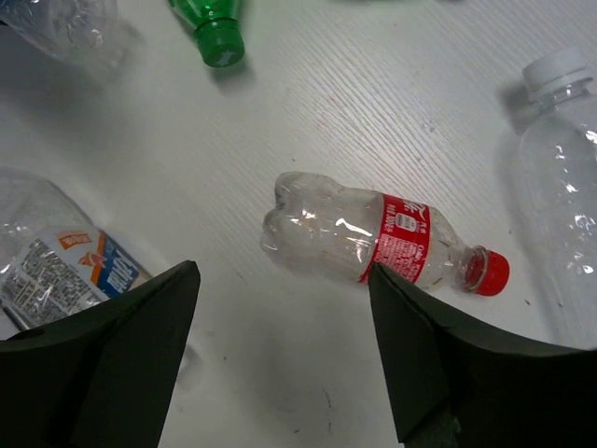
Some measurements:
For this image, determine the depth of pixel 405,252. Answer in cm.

21.2 centimeters

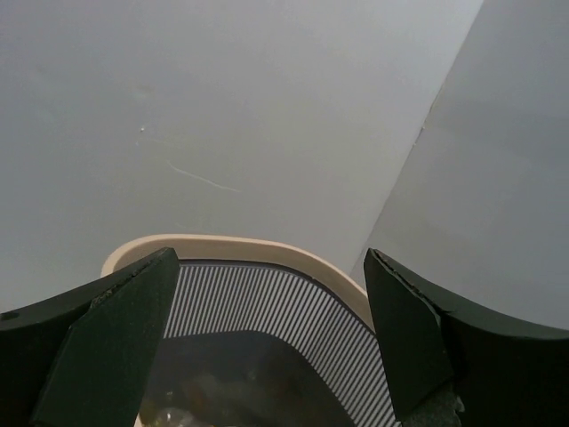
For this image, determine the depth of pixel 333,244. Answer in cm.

63.8 centimeters

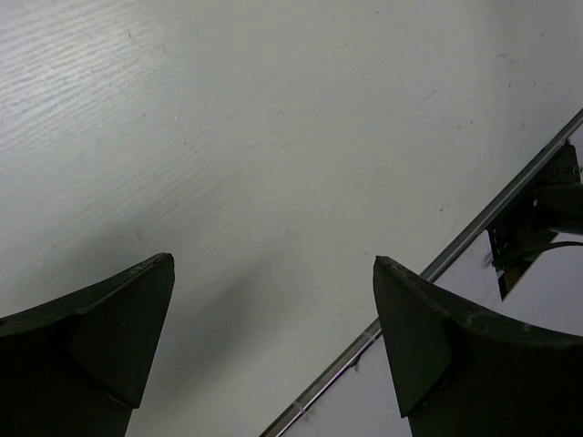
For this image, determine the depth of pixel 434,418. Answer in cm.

8.7 centimeters

